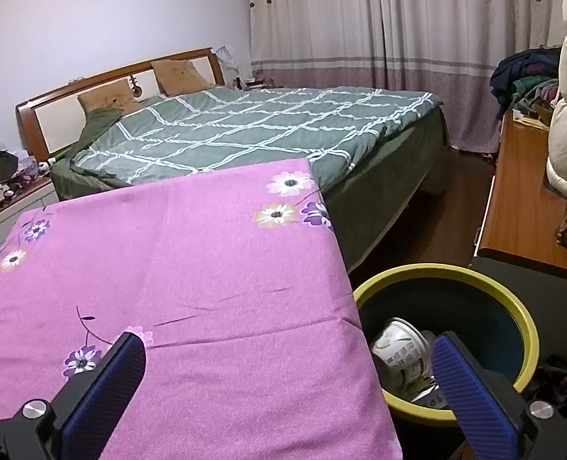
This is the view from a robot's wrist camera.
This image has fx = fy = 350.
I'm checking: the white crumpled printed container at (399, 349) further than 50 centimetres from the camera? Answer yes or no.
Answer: No.
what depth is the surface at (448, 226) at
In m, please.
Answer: Around 1.821 metres.
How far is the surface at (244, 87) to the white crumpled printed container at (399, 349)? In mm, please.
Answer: ~3495 millimetres
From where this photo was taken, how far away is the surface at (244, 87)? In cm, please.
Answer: That's 342.4 centimetres.
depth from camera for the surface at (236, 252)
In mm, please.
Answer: Close to 432 millimetres.
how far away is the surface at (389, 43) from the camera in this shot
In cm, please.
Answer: Estimated at 266.4 centimetres.
